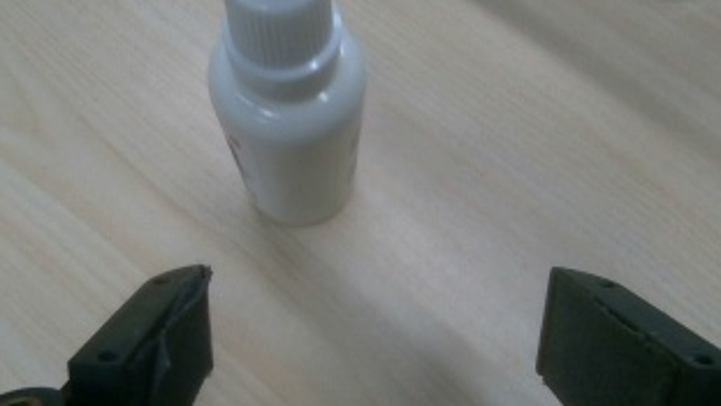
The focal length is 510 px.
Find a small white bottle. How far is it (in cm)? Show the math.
Location: (288, 112)
Edge pixels: (214, 105), (362, 105)
Size in pixels = 362 − 214 = 148 px
Real size ≈ 2.9 cm
Depth = focal length × real size / size in pixels = 510 × 2.9 / 148 = 10.0 cm
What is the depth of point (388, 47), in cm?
14.9
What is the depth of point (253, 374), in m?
0.131
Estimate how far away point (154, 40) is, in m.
0.151
